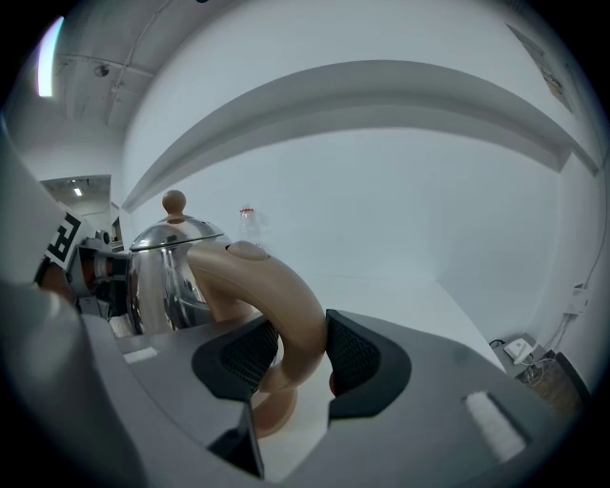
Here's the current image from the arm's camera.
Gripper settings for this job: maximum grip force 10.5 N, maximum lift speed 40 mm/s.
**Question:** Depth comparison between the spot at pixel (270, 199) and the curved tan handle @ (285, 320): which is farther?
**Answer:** the spot at pixel (270, 199)

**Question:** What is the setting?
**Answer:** It is an indoor room with plain white walls and a white work surface.

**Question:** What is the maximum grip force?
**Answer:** The maximum grip force is 10.5 N.

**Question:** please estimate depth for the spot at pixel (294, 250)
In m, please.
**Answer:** ~0.59 metres

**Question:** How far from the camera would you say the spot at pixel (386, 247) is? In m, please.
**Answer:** ~0.47 metres

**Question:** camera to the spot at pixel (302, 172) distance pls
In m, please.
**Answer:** ~0.51 metres

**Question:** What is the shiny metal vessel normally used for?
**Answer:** It is a kettle or teapot, normally used for heating or serving hot drinks.

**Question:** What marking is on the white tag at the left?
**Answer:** It has a blocky black-and-white pattern, like a fiducial marker.

